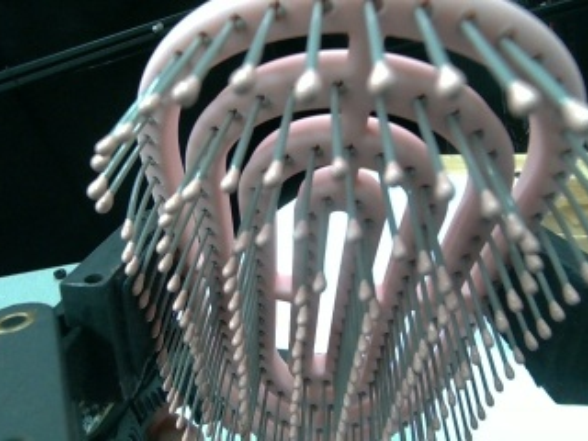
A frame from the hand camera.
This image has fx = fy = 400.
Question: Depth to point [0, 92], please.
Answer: About 81.0 cm

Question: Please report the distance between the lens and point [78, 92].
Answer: About 89.5 cm

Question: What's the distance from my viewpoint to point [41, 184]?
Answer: About 89.7 cm

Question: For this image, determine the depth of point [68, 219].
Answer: About 94.8 cm

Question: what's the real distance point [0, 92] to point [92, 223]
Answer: About 33.6 cm

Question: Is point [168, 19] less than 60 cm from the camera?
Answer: No

